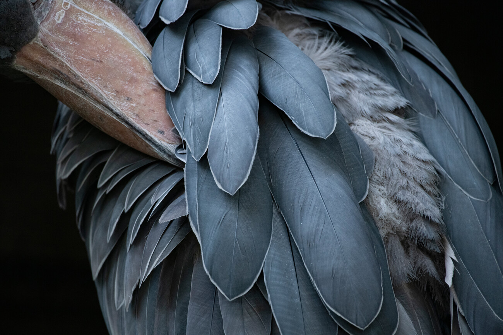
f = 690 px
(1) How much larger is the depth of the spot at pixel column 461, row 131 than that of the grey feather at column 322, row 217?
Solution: 13 cm.
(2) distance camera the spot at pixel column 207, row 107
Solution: 66 cm.
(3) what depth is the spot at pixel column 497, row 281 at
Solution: 67 cm.
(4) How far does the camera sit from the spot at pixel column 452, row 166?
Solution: 72 cm.
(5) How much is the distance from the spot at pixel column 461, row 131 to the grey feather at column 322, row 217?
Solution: 22 cm.
